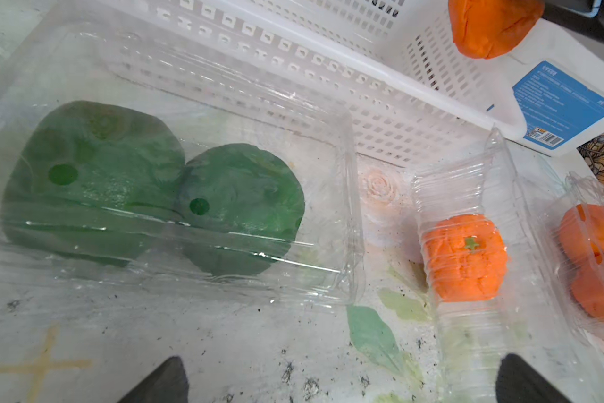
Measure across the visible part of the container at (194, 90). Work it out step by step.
Actual size ≈ 13.1 cm
Edge pixels: (129, 285), (149, 23)
Size in pixels = √((149 − 129)² + (285 − 23)²) = 263 px
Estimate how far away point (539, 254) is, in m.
0.365
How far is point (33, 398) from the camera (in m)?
0.129
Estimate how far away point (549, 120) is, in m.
0.458
